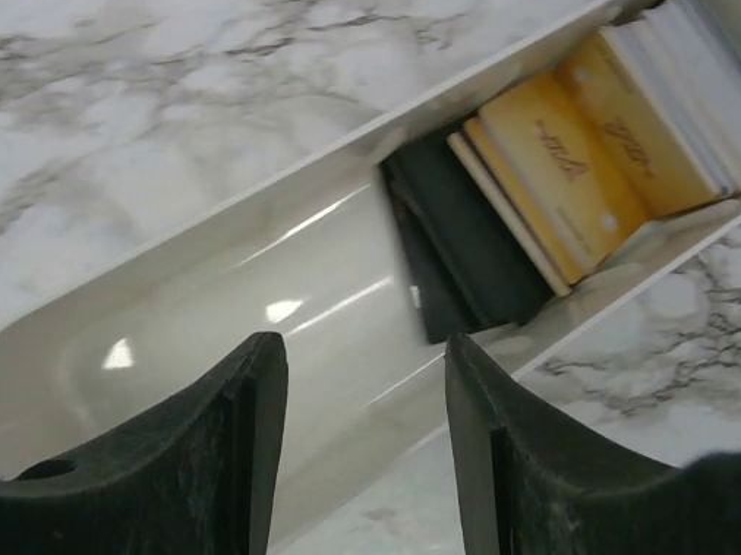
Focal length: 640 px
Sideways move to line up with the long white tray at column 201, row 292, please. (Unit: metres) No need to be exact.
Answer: 0.07 metres to the left
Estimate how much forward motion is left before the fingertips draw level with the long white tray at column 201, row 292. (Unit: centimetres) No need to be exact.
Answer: 8 centimetres
